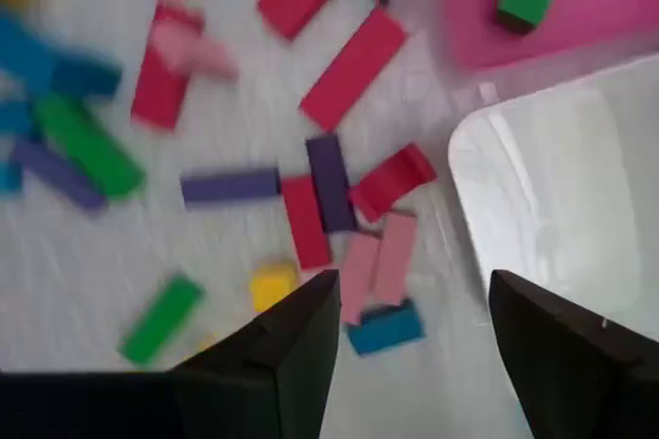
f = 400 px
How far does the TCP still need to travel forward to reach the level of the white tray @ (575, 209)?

19.2 cm

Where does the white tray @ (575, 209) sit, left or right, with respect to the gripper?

right

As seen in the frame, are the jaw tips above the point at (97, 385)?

yes

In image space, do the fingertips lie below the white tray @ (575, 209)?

yes

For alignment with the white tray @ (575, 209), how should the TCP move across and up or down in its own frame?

right: 14.0 cm, down: 4.3 cm

